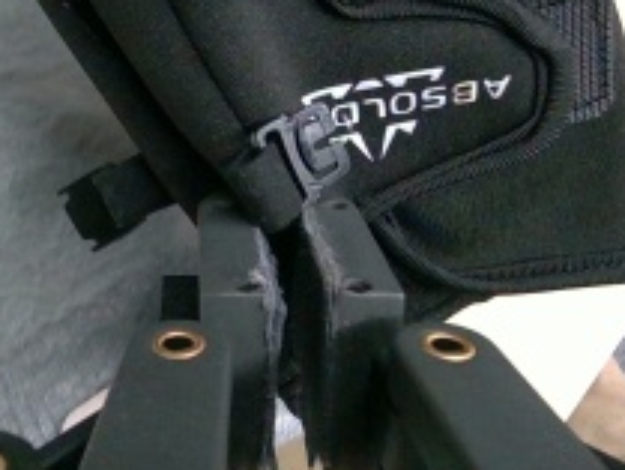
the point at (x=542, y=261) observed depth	132 millimetres
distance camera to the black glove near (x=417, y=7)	109 millimetres
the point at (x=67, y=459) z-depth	61 millimetres
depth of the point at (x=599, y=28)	124 millimetres
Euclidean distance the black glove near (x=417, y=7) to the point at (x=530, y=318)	262 millimetres
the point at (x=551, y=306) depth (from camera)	354 millimetres
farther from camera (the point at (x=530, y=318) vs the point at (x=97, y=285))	The point at (x=530, y=318)
